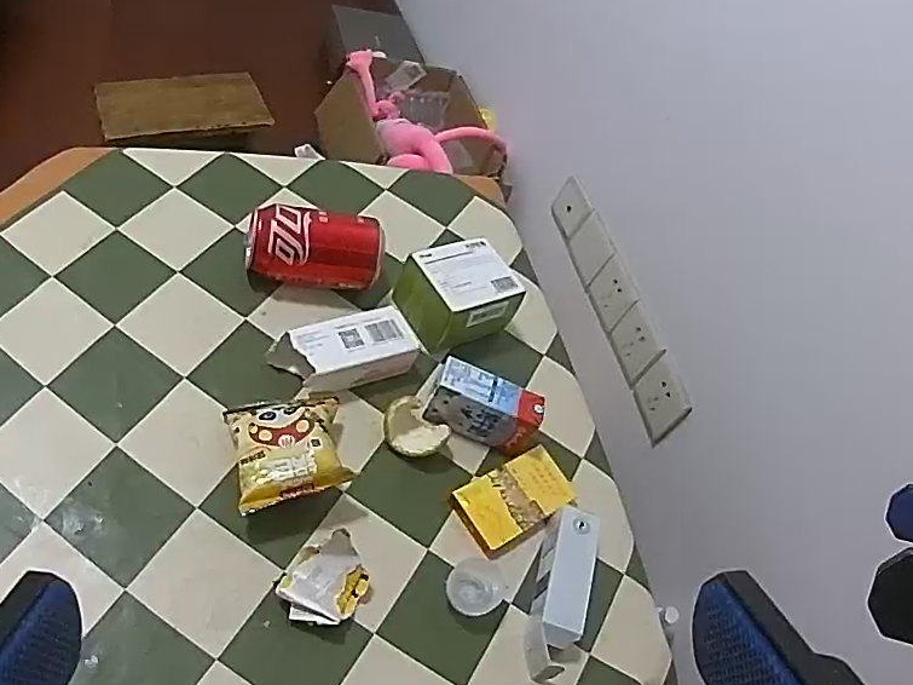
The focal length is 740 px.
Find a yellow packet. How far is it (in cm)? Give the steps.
Location: (514, 498)
Edge pixels: (493, 468), (537, 532)
Size in pixels = √((537 − 493)² + (532 − 468)²) = 78 px
Real size ≈ 6.2 cm
Distance from the camera = focal length × real size / size in pixels = 740 × 6.2 / 78 = 58.8 cm
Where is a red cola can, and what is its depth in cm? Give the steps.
Location: (315, 246)
Edge pixels: (246, 239), (382, 254)
Size in pixels = √((382 − 246)² + (254 − 239)²) = 137 px
Real size ≈ 11.7 cm
Distance from the camera = focal length × real size / size in pixels = 740 × 11.7 / 137 = 63.2 cm
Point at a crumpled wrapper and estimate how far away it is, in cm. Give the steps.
Location: (324, 580)
Edge pixels: (303, 549), (347, 620)
Size in pixels = √((347 − 303)² + (620 − 549)²) = 84 px
Real size ≈ 5.8 cm
Distance from the camera = focal length × real size / size in pixels = 740 × 5.8 / 84 = 51.1 cm
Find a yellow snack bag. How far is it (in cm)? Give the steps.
Location: (284, 453)
Edge pixels: (235, 463), (338, 445)
Size in pixels = √((338 − 235)² + (463 − 445)²) = 105 px
Real size ≈ 7.3 cm
Distance from the camera = focal length × real size / size in pixels = 740 × 7.3 / 105 = 51.4 cm
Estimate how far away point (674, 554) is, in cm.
95.2
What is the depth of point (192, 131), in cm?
110.7
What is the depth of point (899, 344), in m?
0.636
